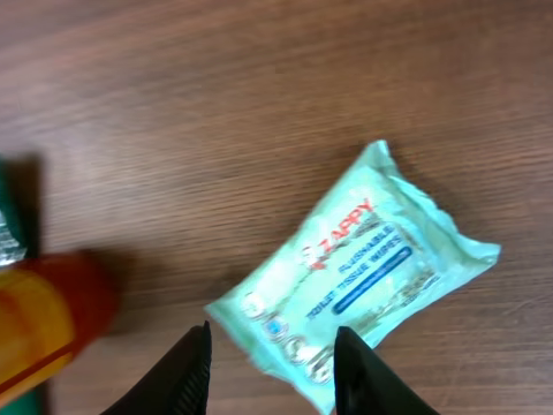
Estimate the distance that separates the point at 107,97 and the point at 470,346. (in cm) Answer: 24.5
Find the distance between the point at 104,90 and the camera. (in cm) Answer: 21.0
Who's closer to the camera, the point at 462,257 or the point at 107,97? Answer: point at 462,257
Is the point at 470,346 in excess of 30 cm from the lens? Answer: no
Would you say the point at 446,318 sits under 9 cm away from the camera? Answer: no
